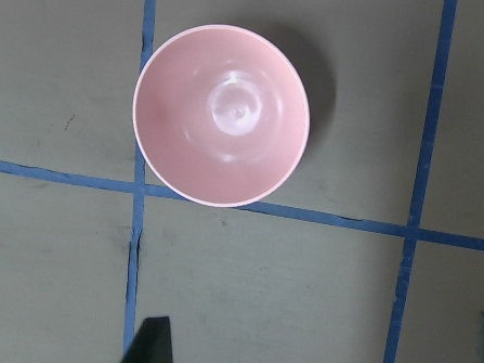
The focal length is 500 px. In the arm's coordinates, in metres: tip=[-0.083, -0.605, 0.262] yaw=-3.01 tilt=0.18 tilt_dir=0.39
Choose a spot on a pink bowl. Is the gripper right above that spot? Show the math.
Pink bowl: at (221, 112)
Where the gripper would land: (350, 169)
Offset right in the image ≈ -0.107 m
Offset up in the image ≈ 0.047 m
Image right, in the arm's axes = (cos(yaw), sin(yaw)) = (cos(-3.01), sin(-3.01)) = (-0.991, -0.131)
Image up, in the arm's axes = (-sin(yaw), cos(yaw)) = (0.131, -0.991)
Move = offset right * image right + offset up * image up = -0.107 * (-0.991, -0.131) + 0.047 * (0.131, -0.991) = (0.112, -0.033) m
Goal = tip + move = (-0.083, -0.605) + (0.112, -0.033) = (0.029, -0.638) m
Distance to move = sqrt(0.112^2 + (-0.033)^2) = 0.117 m
Lined up (within 0.02 m)? 0.117 >= 0.02, so no
